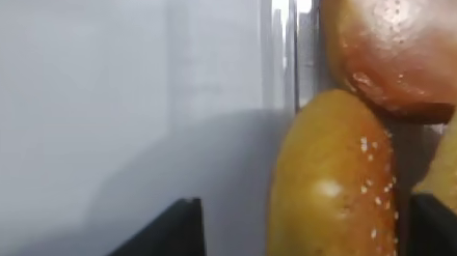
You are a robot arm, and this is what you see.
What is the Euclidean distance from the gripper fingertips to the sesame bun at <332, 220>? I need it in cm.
2.3 centimetres

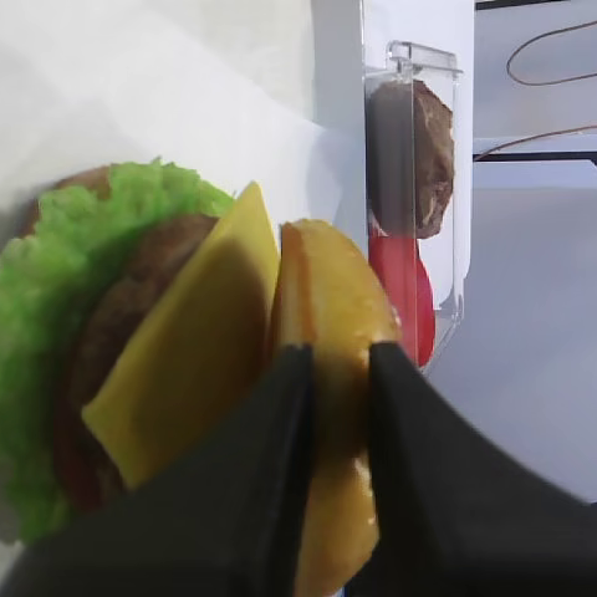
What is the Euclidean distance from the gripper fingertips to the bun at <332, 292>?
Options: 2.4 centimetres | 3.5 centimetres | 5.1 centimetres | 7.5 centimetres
2.4 centimetres

